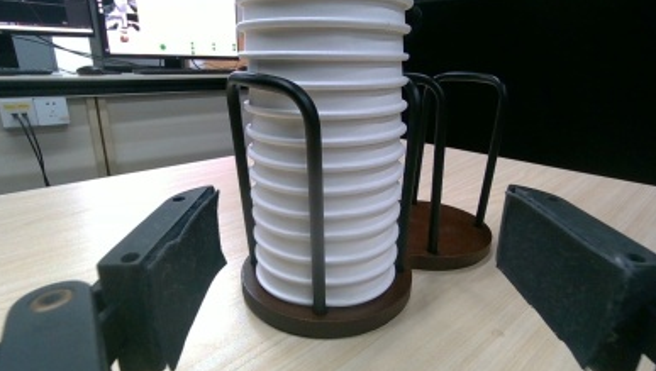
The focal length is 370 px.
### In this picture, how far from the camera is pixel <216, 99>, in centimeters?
153.2 centimeters

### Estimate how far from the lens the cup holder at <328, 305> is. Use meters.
0.197 meters

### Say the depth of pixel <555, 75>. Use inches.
30.1 inches

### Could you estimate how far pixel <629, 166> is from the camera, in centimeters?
69.0 centimeters

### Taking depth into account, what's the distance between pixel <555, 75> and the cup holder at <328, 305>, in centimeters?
79.3 centimeters

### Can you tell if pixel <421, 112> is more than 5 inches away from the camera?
yes

